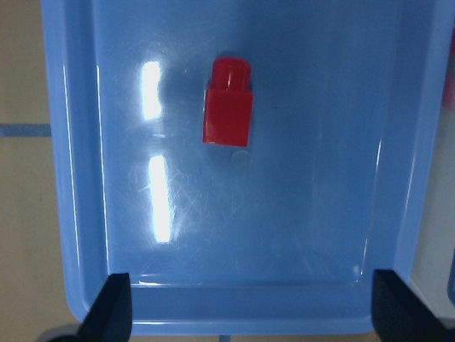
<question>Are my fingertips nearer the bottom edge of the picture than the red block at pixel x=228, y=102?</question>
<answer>Yes.</answer>
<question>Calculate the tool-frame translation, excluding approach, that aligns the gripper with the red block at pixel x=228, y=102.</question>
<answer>It's 7 millimeters left and 69 millimeters up in the gripper's frame.</answer>
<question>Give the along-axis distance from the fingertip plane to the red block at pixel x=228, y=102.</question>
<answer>113 millimeters or so.</answer>
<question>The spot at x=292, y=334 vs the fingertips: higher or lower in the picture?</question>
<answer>The spot at x=292, y=334 is lower in the picture.</answer>
